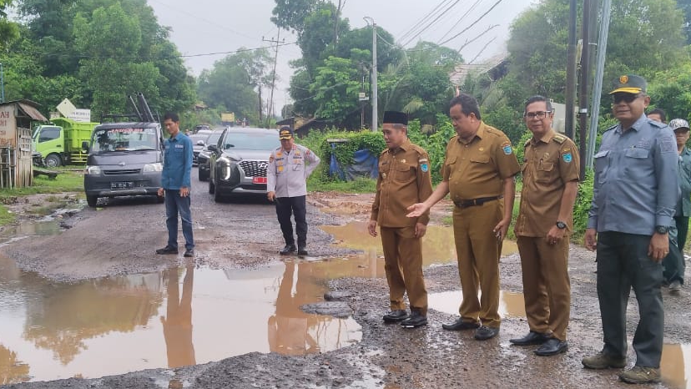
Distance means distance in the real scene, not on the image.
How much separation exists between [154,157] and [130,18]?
32285mm

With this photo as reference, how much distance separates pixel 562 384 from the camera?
4204 mm

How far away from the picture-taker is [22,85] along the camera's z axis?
41.6m

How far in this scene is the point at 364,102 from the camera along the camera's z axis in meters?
36.5

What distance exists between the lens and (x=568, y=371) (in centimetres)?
445

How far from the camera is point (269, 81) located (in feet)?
258

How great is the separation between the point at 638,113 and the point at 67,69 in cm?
4699

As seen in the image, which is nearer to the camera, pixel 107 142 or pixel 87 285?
pixel 87 285

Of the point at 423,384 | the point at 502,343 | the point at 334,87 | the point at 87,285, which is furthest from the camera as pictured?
the point at 334,87

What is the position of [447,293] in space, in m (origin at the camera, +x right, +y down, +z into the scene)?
(1.02, 0.99, 7.00)

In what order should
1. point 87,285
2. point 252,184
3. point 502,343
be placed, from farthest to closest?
1. point 252,184
2. point 87,285
3. point 502,343

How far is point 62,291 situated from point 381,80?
30396 mm

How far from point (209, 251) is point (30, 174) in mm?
13499

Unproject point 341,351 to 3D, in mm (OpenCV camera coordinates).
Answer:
(-28, 1110, 4876)

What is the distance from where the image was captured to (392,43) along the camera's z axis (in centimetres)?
4050

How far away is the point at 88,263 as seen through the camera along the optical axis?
27.0 ft

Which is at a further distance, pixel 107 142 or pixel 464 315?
pixel 107 142

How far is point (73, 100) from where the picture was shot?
42.7 metres

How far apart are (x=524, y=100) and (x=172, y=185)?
73.8 feet

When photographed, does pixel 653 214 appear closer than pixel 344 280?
Yes

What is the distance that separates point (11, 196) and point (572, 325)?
14919 mm

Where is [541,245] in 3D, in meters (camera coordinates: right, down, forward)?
(1.37, 0.36, 4.94)

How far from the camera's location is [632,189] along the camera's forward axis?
4370 mm
